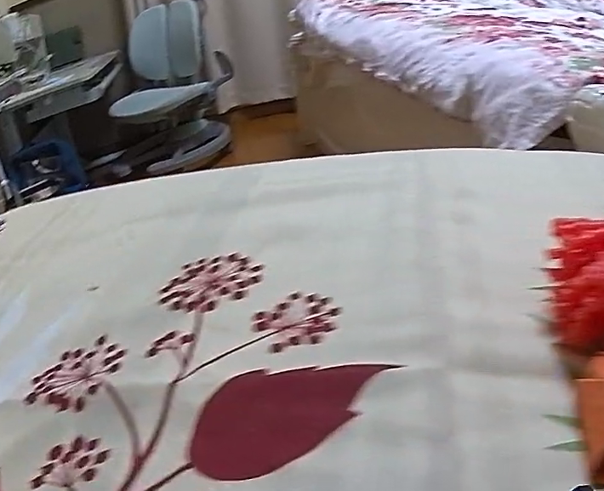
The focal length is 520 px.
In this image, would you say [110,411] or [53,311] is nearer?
[110,411]

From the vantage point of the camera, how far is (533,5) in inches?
74.15

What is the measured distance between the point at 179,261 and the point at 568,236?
211mm

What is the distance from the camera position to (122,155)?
248.4cm

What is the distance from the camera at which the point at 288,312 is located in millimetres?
242

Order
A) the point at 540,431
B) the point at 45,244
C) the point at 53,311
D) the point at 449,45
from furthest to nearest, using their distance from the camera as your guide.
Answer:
the point at 449,45
the point at 45,244
the point at 53,311
the point at 540,431

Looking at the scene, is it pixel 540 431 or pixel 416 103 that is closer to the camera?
pixel 540 431

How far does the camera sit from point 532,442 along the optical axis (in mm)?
155

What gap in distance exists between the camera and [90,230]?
37.5 centimetres

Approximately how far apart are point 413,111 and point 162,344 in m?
0.822

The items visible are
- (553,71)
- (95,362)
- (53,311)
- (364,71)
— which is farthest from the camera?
(364,71)

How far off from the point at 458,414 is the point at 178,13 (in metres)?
2.405

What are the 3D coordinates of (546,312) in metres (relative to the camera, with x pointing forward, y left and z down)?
(0.212, -0.108, 0.027)

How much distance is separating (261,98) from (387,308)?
2.757m

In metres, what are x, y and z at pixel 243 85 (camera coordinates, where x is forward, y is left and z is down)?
(2.779, 0.336, -0.887)

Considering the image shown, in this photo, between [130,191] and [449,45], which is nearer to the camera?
[130,191]

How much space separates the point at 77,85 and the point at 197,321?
189.2 cm

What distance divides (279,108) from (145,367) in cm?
277.5

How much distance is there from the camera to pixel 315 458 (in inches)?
6.55

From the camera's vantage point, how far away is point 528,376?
0.597 feet

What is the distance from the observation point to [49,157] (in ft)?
5.953

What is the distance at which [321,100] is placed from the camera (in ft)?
6.483

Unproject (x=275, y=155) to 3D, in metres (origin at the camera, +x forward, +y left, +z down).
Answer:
(2.306, 0.125, -0.403)
